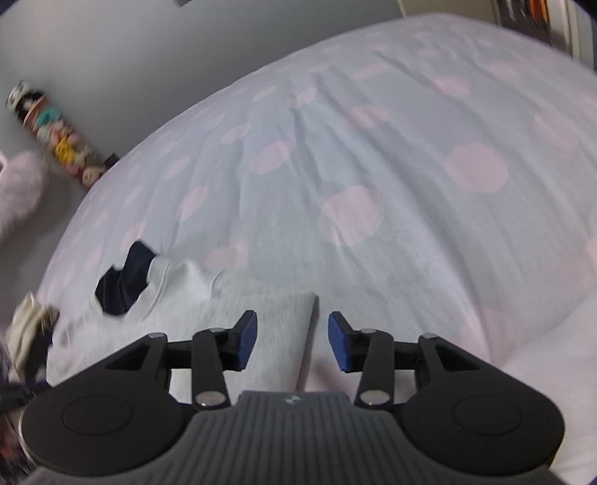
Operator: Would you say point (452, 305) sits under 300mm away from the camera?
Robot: yes
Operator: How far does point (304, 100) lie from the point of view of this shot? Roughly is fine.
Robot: ~487mm
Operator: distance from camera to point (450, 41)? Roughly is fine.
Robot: ~452mm
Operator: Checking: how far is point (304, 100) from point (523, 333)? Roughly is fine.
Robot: ~517mm
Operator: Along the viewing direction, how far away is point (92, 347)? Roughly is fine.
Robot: ~295mm
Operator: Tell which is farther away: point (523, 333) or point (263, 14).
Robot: point (263, 14)
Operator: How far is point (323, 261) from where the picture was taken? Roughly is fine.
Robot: ~251mm
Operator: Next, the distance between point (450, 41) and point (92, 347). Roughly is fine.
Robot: ~950mm
